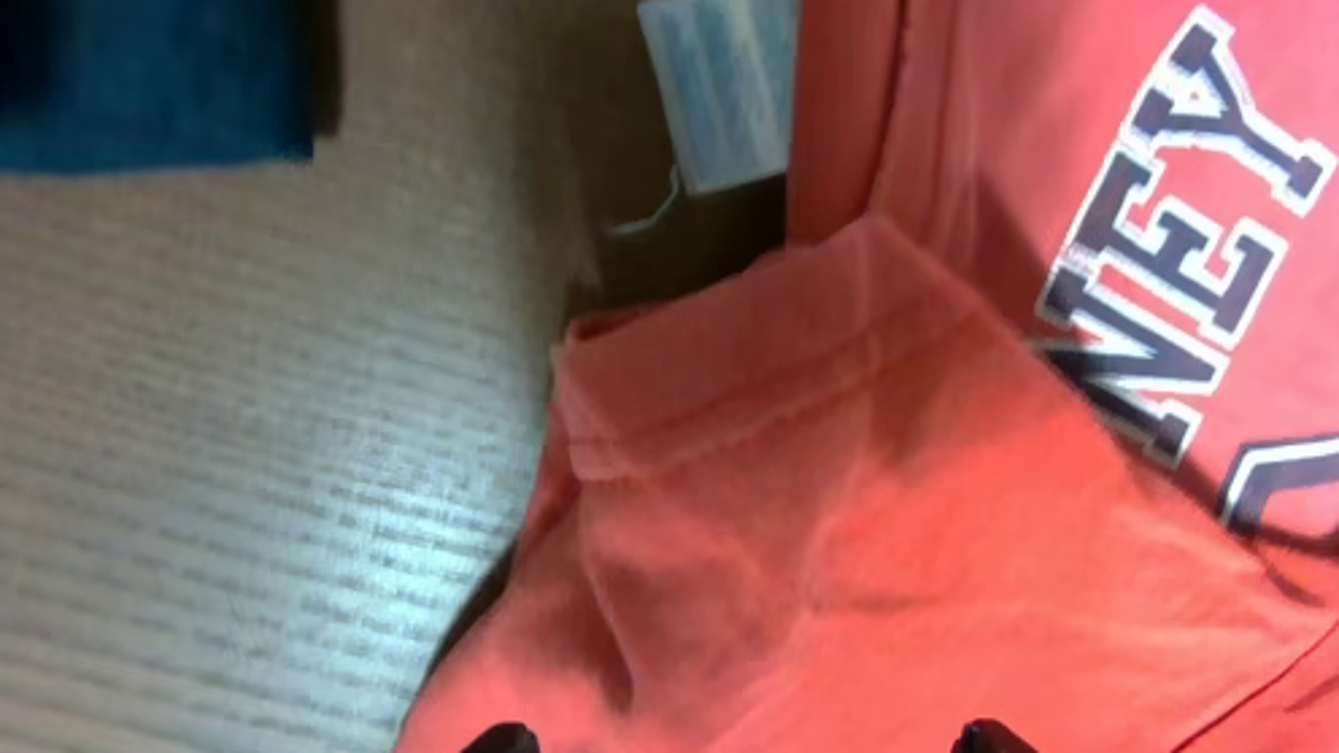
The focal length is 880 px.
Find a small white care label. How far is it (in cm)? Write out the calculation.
Position in the image: (722, 22)
Edge pixels: (666, 97), (794, 64)
Apparent size = √((794 − 666)² + (97 − 64)²) = 132 px
True size ≈ 2.3 cm
Depth = focal length × true size ÷ apparent size = 880 × 2.3 ÷ 132 = 15.3 cm
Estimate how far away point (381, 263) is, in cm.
14.8
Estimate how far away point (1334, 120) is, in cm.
17.0
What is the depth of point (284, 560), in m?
0.159
